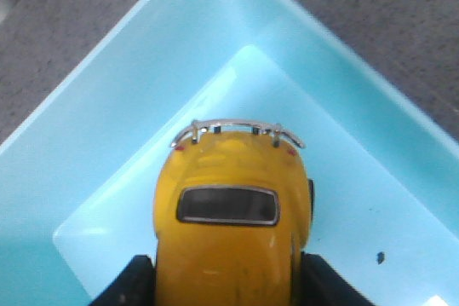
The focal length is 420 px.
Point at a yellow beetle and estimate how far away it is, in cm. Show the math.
Location: (234, 199)
Edge pixels: (157, 262), (299, 268)
Span in the image = √((299 − 157)² + (268 − 262)²) = 142 px
True span ≈ 3.5 cm
Distance from the camera = focal length × true span ÷ span in the image = 420 × 3.5 ÷ 142 = 10.4 cm
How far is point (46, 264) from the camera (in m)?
0.300
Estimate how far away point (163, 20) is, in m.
0.230
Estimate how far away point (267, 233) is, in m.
0.098
